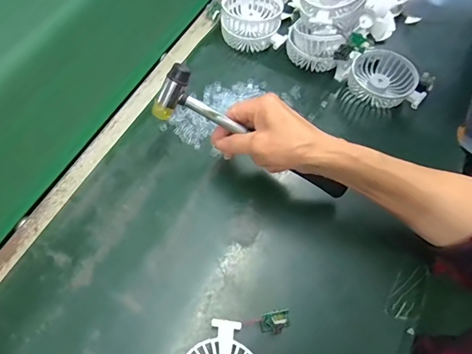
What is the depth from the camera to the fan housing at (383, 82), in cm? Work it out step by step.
Edges: (346, 83), (431, 83)
Actual size across the view ≈ 12.2 cm
Apparent size = 431 − 346 = 85 px
Focal length ≈ 360 px
Distance = focal length × actual size / apparent size = 360 × 12.2 / 85 = 51.7 cm
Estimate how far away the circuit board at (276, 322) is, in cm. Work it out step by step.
Edges: (259, 322), (289, 322)
Actual size across the view ≈ 3.1 cm
Apparent size = 289 − 259 = 30 px
Distance = focal length × actual size / apparent size = 360 × 3.1 / 30 = 37.2 cm
